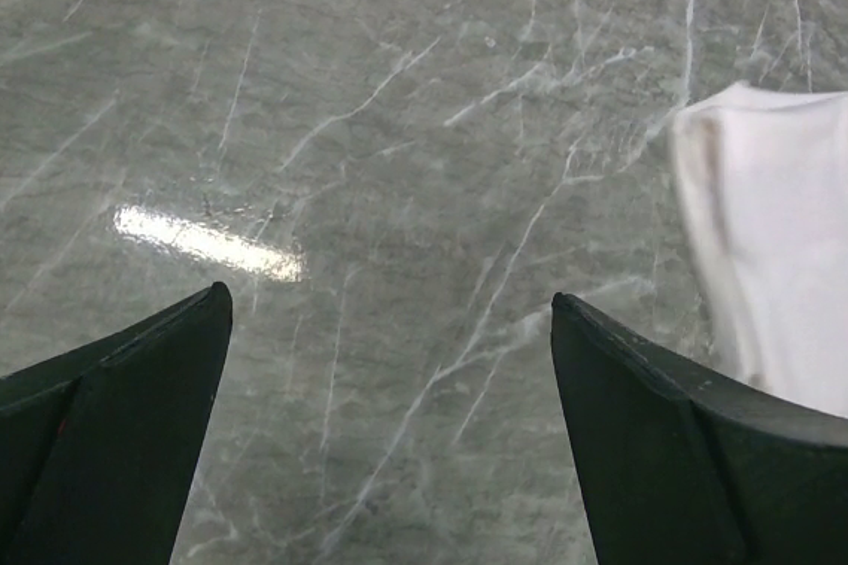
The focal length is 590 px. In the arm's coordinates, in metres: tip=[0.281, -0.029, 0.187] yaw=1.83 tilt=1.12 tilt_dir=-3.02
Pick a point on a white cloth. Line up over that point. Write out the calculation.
White cloth: pixel (783, 175)
Going straight down, the gripper lands at: (313, 335)
Gap right in the image ≈ 0.326 m
Gap up in the image ≈ 0.119 m
Image right, in the arm's axes = (cos(yaw), sin(yaw)) = (cos(1.83), sin(1.83)) = (-0.256, 0.967)
Image up, in the arm's axes = (-sin(yaw), cos(yaw)) = (-0.967, -0.256)
Move = gap right × image right + gap up × image up = 0.326 × (-0.256, 0.967) + 0.119 × (-0.967, -0.256) = (-0.199, 0.285) m
New position = tip + move = (0.281, -0.029) + (-0.199, 0.285) = (0.082, 0.256) m
Length of the move = √((-0.199)² + 0.285²) = 0.348 m
Already lined up (within 0.02 m)? 0.348 ≥ 0.02, so no
